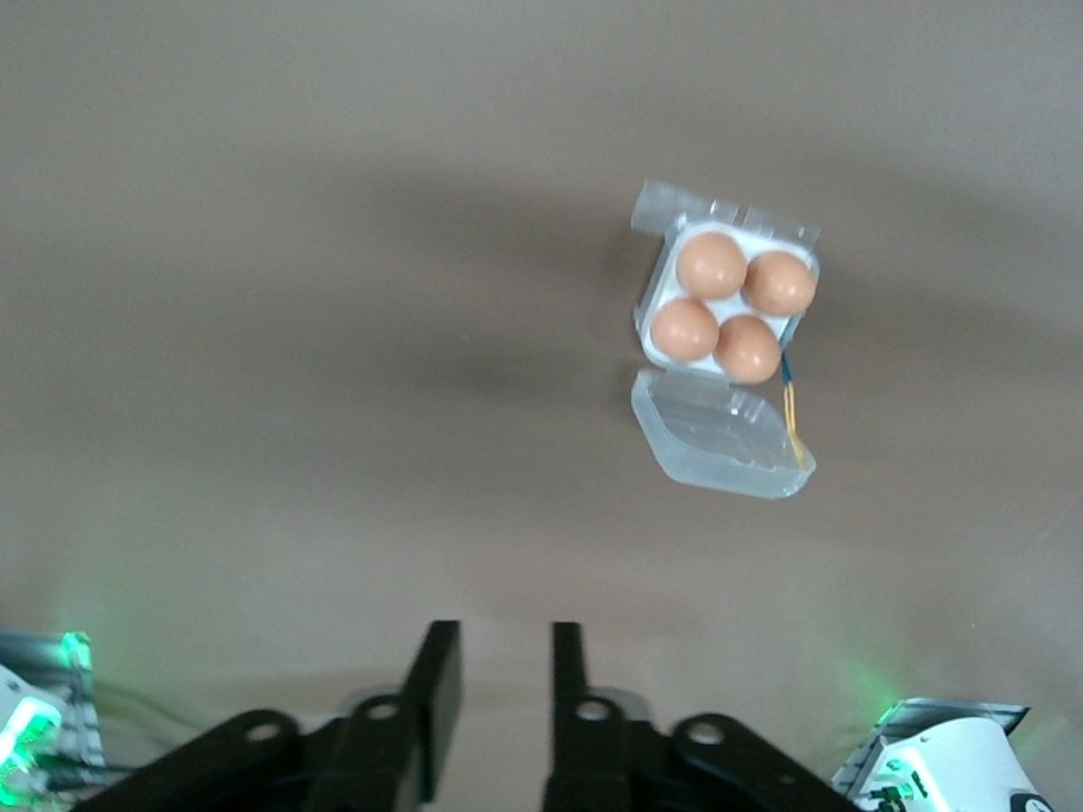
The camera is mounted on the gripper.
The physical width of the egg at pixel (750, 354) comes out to 0.048 m.
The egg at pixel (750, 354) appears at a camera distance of 0.433 m.
